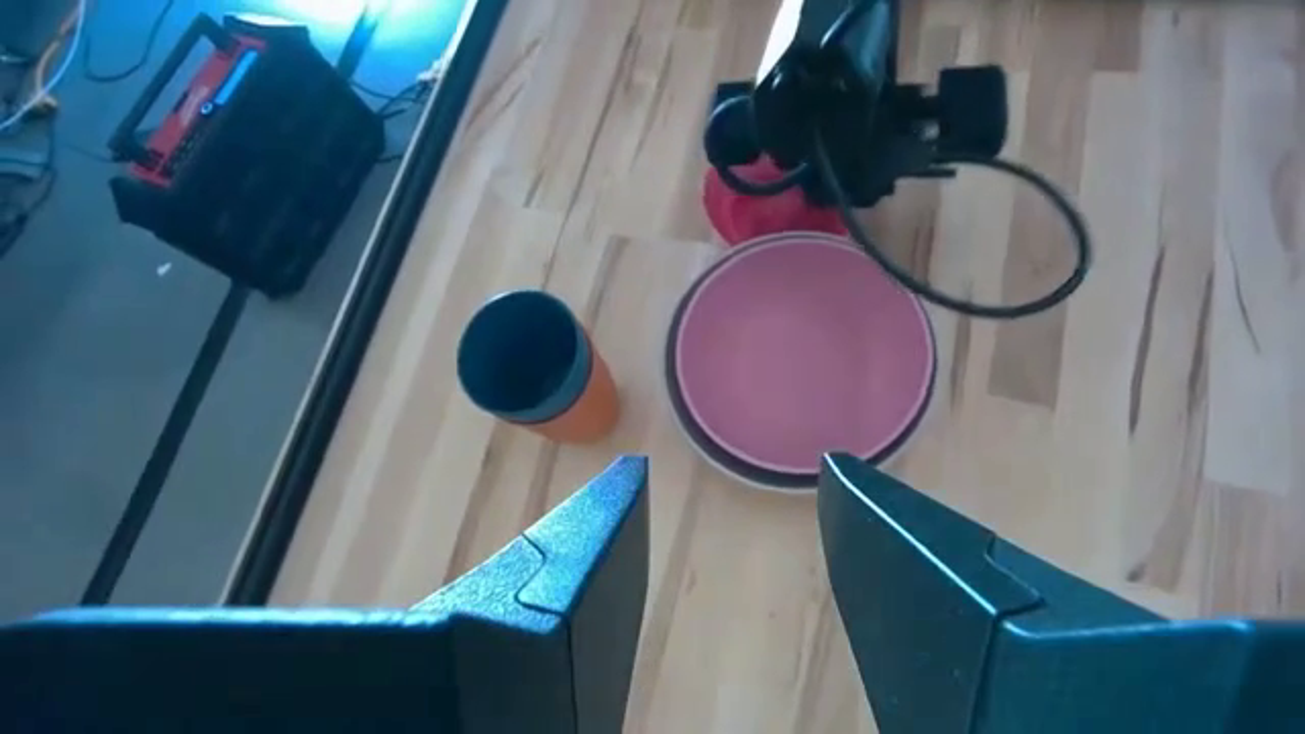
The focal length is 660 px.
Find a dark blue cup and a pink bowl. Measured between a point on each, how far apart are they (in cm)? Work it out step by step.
Dark blue cup: pixel (518, 351), depth ≈ 43.4 cm
Pink bowl: pixel (802, 365), depth ≈ 43.5 cm
Gap across the image ≈ 18.6 cm
Depth gap = 43.5 - 43.4 = 0.1 cm
Total distance = √(gap across the image² + depth gap²) = √(18.6² + 0.1²) = 18.6 cm
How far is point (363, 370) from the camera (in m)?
0.566
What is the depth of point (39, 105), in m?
1.982
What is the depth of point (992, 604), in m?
0.059
